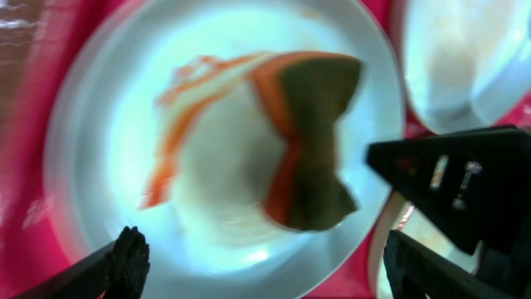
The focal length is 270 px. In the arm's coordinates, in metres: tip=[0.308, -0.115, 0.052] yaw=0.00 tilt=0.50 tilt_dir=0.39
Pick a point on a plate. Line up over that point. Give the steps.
Plate: at (159, 32)
Going straight down, the gripper lands at: (215, 186)
Gap right in the image ≈ -0.022 m
Gap up in the image ≈ 0.075 m
Image right, in the arm's axes = (cos(yaw), sin(yaw)) = (cos(0.00), sin(0.00)) = (1.000, 0.000)
Image up, in the arm's axes = (-sin(yaw), cos(yaw)) = (0.000, 1.000)
Move = gap right · image right + gap up · image up = -0.022 · (1.000, 0.000) + 0.075 · (0.000, 1.000) = (-0.022, 0.075) m
New position = tip + move = (0.308, -0.115) + (-0.022, 0.075) = (0.286, -0.040) m
Length of the move = √((-0.022)² + 0.075²) = 0.078 m
Lined up already (within 0.02 m)? 0.078 ≥ 0.02, so no
